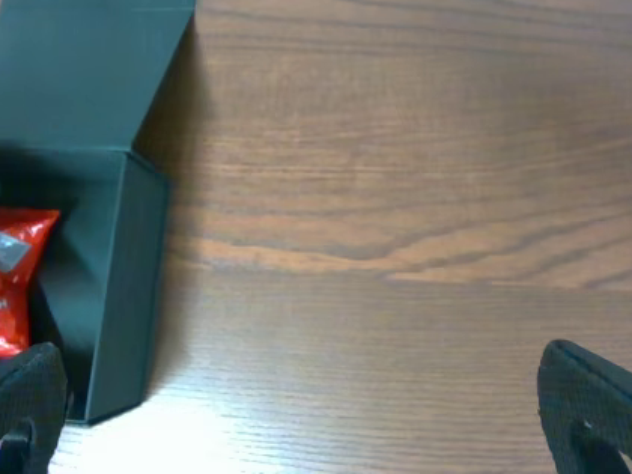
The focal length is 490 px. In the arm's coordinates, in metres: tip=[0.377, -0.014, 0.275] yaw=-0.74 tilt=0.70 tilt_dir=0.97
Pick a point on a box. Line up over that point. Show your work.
Box: pixel (17, 133)
Spot straight below the gripper: (341, 346)
Gap right in the picture: about -0.230 m
Gap up in the picture: about 0.149 m
Picture right, in the arm's axes = (cos(yaw), sin(yaw)) = (cos(-0.74), sin(-0.74)) = (0.738, -0.674)
Picture up, in the arm's axes = (-sin(yaw), cos(yaw)) = (0.674, 0.738)
Move = gap right * picture right + gap up * picture up = -0.230 * (0.738, -0.674) + 0.149 * (0.674, 0.738) = (-0.069, 0.265) m
Target = tip + move = (0.377, -0.014) + (-0.069, 0.265) = (0.308, 0.251) m
Length of the move = sqrt((-0.069)^2 + 0.265^2) = 0.274 m
Already lined up (within 0.02 m)? 0.274 >= 0.02, so no
